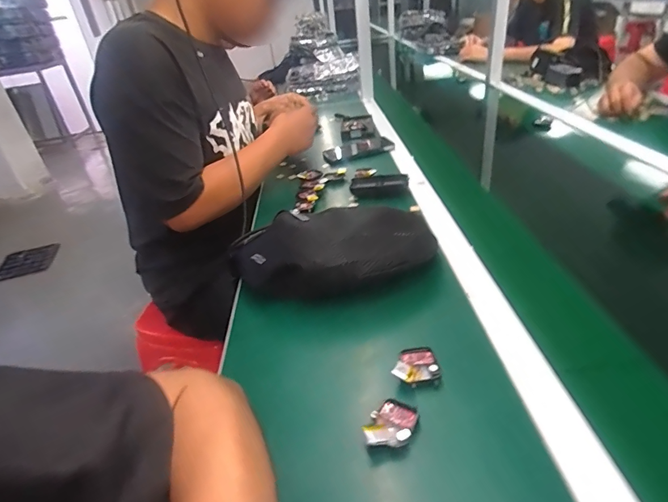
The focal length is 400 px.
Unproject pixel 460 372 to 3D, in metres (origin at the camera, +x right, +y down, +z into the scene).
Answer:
(0.161, 0.155, 0.515)

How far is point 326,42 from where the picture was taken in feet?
7.321

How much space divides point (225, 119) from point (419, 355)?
56.1cm

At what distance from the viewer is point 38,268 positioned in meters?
1.940

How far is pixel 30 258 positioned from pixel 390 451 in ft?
7.366

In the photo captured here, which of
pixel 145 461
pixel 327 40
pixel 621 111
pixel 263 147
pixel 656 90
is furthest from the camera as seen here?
pixel 327 40

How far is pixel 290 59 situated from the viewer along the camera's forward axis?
6.336 feet

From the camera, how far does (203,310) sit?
2.736ft

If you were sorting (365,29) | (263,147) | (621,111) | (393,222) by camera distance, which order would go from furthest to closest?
(365,29), (621,111), (263,147), (393,222)

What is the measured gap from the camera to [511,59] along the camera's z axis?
1.535 metres

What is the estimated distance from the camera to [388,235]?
52.9cm

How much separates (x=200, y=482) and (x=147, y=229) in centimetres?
67.6

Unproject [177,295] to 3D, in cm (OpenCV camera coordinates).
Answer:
(-32.9, 9.2, 84.5)

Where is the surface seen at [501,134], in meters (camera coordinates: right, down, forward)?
(0.898, -0.624, 2.170)

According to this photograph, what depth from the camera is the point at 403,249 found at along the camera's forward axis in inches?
19.68

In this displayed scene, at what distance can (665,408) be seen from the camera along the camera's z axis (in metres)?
0.888

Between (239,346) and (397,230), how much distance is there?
0.850 feet

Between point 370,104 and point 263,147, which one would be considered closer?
point 263,147

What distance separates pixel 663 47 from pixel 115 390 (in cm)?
148.2

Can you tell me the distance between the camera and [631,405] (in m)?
0.960

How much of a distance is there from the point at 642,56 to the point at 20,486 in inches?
60.50

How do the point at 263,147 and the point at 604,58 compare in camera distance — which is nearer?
the point at 263,147
